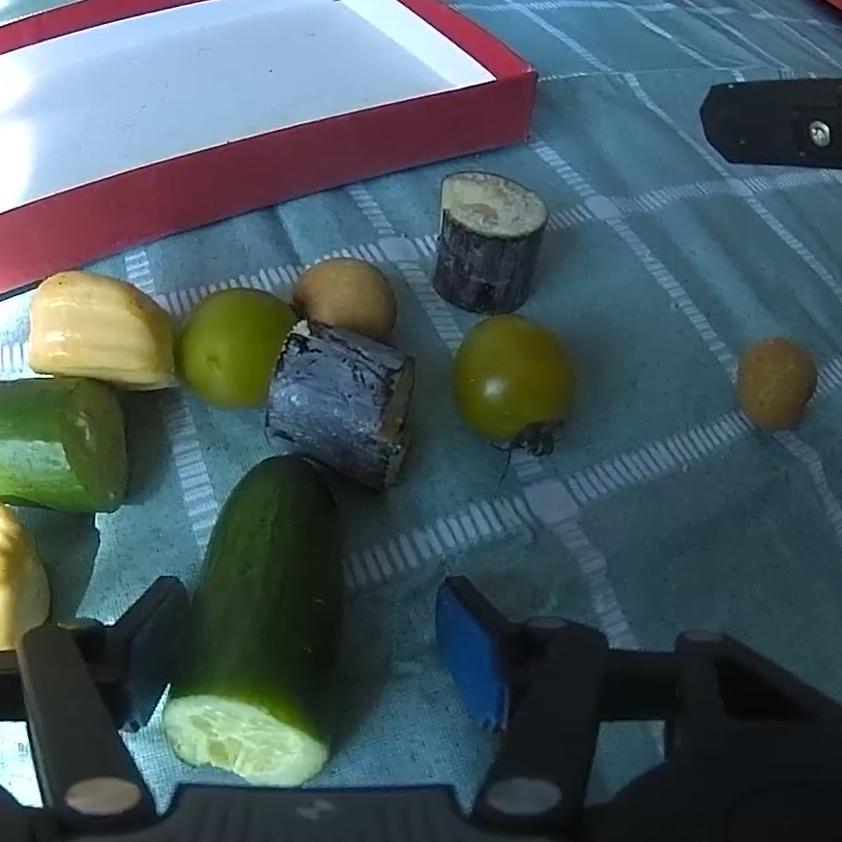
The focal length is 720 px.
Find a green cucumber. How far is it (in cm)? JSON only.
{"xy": [249, 706], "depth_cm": 12.1}
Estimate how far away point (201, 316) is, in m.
0.186
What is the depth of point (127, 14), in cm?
33.9
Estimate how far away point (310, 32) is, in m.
0.349
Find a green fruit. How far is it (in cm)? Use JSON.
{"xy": [233, 334], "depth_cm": 18.3}
